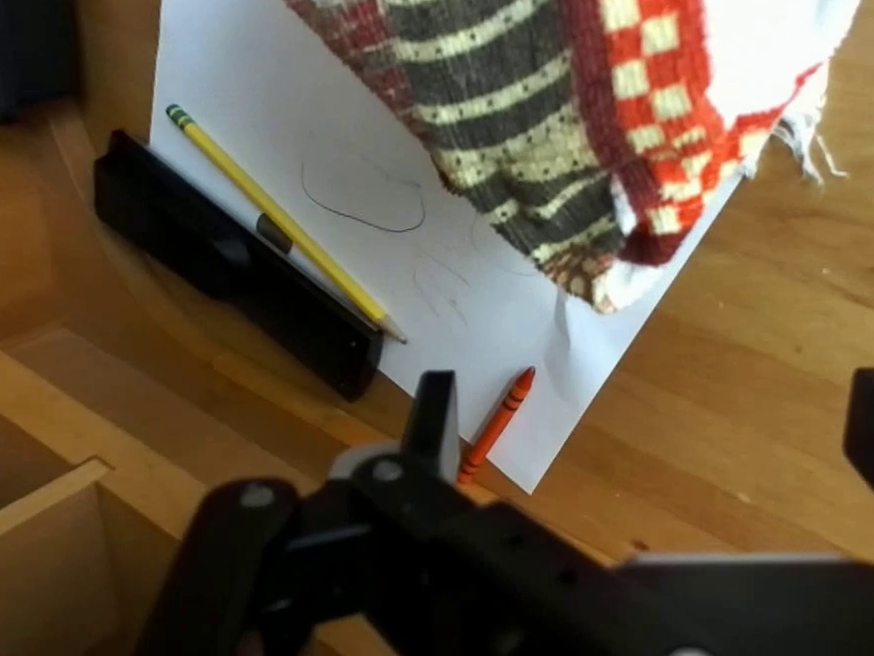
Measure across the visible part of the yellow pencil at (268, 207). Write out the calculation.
Real span ~ 18.1 cm
Edges: (168, 107), (404, 342)
Span in pixels = sqrt((404 - 168)**2 + (342 - 107)**2) = 333 px
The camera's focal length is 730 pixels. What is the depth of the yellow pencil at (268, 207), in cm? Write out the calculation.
Distance = focal length * real span / span in pixels = 730 * 18.1 / 333 = 39.7 cm
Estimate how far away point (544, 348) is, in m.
0.326
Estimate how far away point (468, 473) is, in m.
0.376
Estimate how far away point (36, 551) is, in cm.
20.8
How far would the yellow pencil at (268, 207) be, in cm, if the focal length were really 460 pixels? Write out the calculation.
Distance = focal length * real span / span in pixels = 460 * 18.1 / 333 = 25.0 cm
